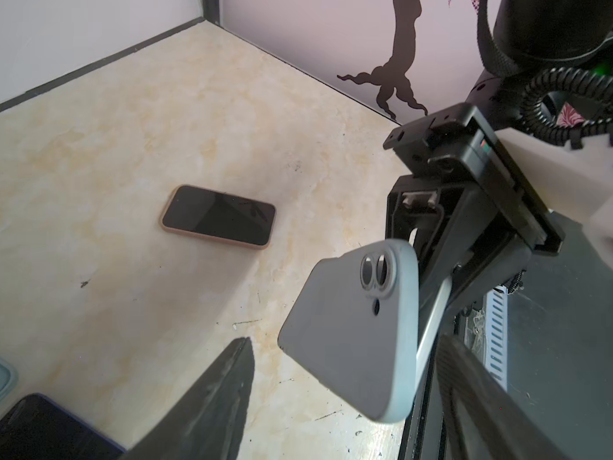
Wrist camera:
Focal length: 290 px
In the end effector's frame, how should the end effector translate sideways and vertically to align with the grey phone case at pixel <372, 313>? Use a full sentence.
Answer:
Aligning the claw with the grey phone case at pixel <372, 313> in the gripper's own frame takes 0.6 in right and 1.0 in down.
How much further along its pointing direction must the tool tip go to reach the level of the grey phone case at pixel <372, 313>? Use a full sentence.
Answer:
The gripper's remaining advance to be level with the grey phone case at pixel <372, 313> is 1.5 in.
